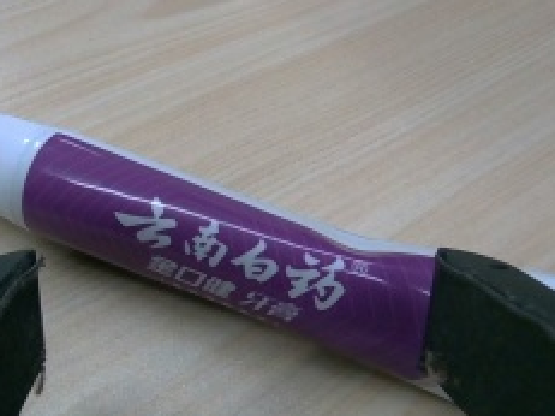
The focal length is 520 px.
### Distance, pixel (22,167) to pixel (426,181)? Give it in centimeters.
12.5 centimeters

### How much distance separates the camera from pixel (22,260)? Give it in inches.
3.2 inches

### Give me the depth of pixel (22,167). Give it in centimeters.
12.4 centimeters

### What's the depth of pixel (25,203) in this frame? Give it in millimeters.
124 millimeters

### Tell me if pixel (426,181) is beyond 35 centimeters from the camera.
No

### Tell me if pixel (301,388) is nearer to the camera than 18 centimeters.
Yes

